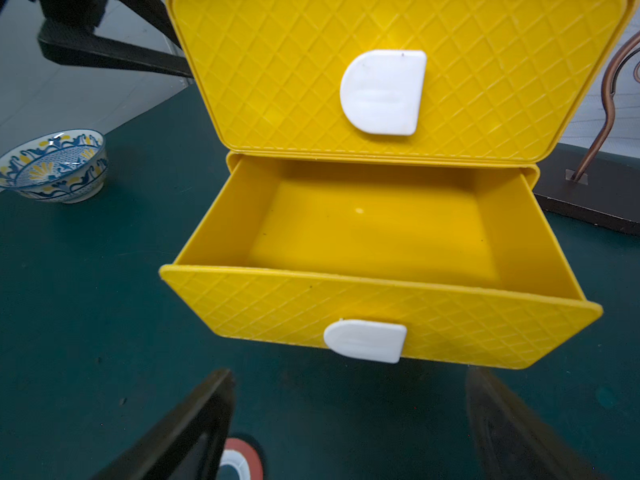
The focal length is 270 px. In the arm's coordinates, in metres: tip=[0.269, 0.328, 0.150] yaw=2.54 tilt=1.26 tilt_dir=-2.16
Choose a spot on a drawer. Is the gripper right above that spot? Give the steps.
Drawer: at (427, 249)
Going straight down, the gripper lands at: (348, 458)
Offset right in the picture ≈ 0.062 m
Offset up in the picture ≈ 0.107 m
Picture right, in the arm's axes = (cos(yaw), sin(yaw)) = (cos(2.54), sin(2.54)) = (-0.824, 0.566)
Picture up, in the arm's axes = (-sin(yaw), cos(yaw)) = (-0.566, -0.824)
Move = offset right * picture right + offset up * picture up = 0.062 * (-0.824, 0.566) + 0.107 * (-0.566, -0.824) = (-0.112, -0.053) m
New position = tip + move = (0.269, 0.328) + (-0.112, -0.053) = (0.157, 0.275) m
Distance to move = sqrt((-0.112)^2 + (-0.053)^2) = 0.124 m
Lined up (within 0.02 m)? 0.124 >= 0.02, so no
